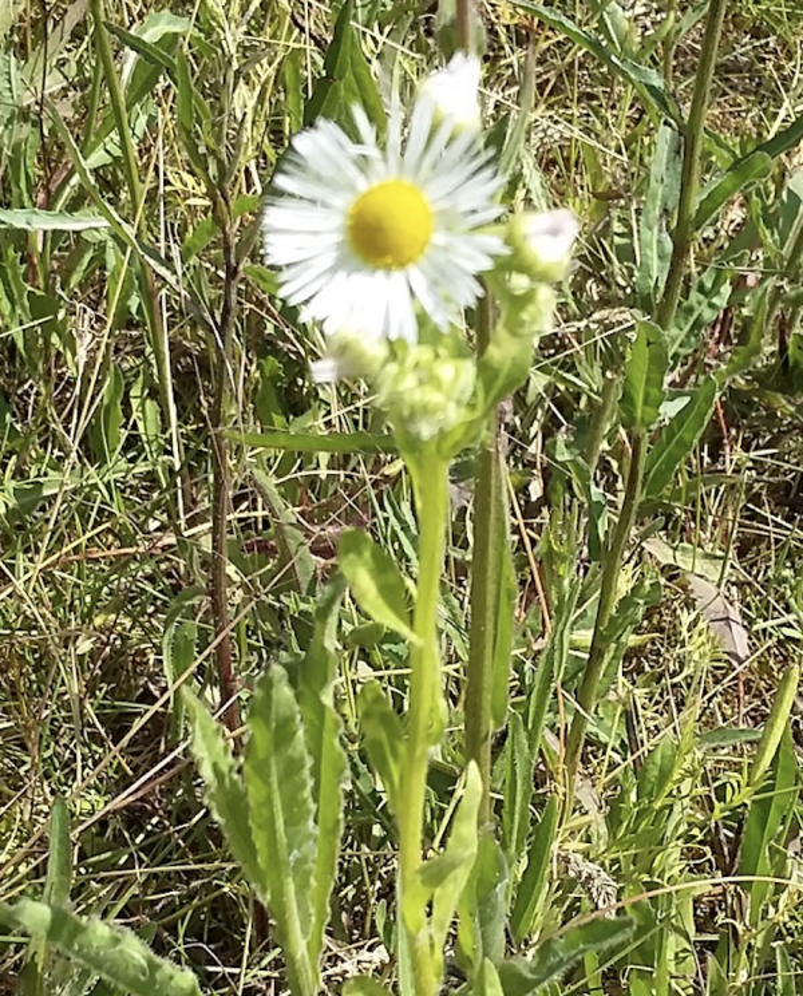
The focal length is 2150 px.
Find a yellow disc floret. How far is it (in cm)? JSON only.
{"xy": [390, 225], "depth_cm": 20.5}
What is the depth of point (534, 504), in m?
0.369
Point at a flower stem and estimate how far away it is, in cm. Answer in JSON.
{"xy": [486, 589], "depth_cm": 24.5}
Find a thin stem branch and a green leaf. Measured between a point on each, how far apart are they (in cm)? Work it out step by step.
Thin stem branch: at (222, 471), depth ≈ 29.0 cm
Green leaf: at (323, 757), depth ≈ 23.6 cm
Offset across the image ≈ 3.6 cm
Depth offset = 29.0 − 23.6 = 5.4 cm
Total distance = √(offset across the image² + depth offset²) = √(3.6² + 5.4²) = 6.5 cm
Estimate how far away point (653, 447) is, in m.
0.309
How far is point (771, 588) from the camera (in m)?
0.361
